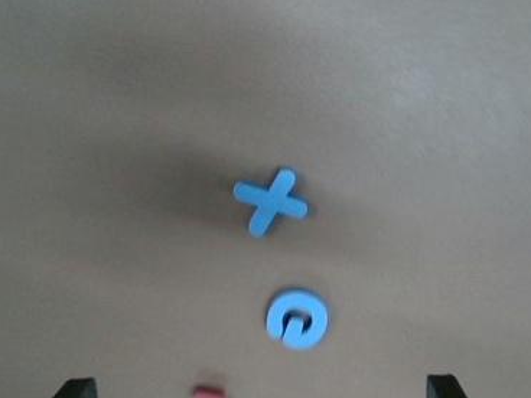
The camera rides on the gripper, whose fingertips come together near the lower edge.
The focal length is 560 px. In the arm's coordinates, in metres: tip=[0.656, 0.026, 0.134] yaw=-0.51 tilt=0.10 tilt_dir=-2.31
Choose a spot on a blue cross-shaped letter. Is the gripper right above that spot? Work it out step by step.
Blue cross-shaped letter: at (273, 201)
Where the gripper would land: (282, 244)
Gap right in the image ~ -0.004 m
Gap up in the image ~ 0.025 m
Image right, in the arm's axes = (cos(yaw), sin(yaw)) = (cos(-0.51), sin(-0.51)) = (0.873, -0.488)
Image up, in the arm's axes = (-sin(yaw), cos(yaw)) = (0.488, 0.873)
Move = gap right * image right + gap up * image up = -0.004 * (0.873, -0.488) + 0.025 * (0.488, 0.873) = (0.009, 0.024) m
New position = tip + move = (0.656, 0.026) + (0.009, 0.024) = (0.665, 0.050) m
Distance to move = sqrt(0.009**2 + 0.024**2) = 0.026 m
Lined up (within 0.02 m)? 0.026 >= 0.02, so no
